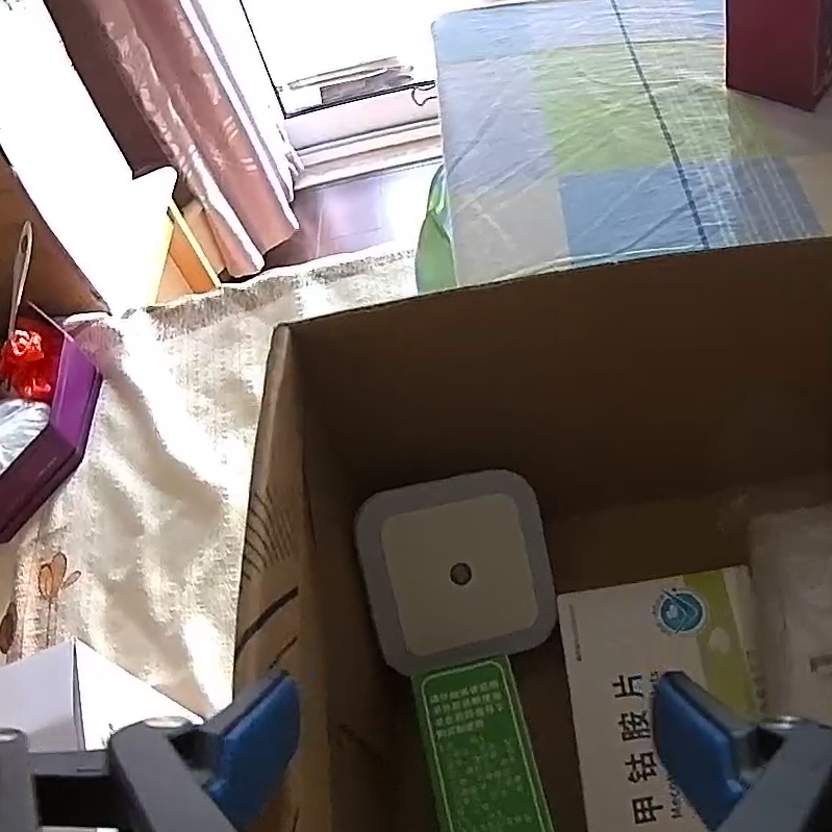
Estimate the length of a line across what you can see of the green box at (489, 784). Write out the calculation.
Actual size ≈ 3.0 cm
Endpoints: (434, 799), (538, 772)
Size in the image = √((538 − 434)² + (799 − 772)²) = 107 px
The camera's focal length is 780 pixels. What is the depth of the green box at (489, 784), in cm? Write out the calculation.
Distance from the camera = focal length × actual size ÷ size in the image = 780 × 3.0 ÷ 107 = 21.9 cm
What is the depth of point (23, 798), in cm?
7.4
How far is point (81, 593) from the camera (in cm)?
67.3
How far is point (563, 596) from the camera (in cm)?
27.0
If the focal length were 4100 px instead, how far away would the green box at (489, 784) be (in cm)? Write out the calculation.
Distance from the camera = focal length × actual size ÷ size in the image = 4100 × 3.0 ÷ 107 = 115.0 cm
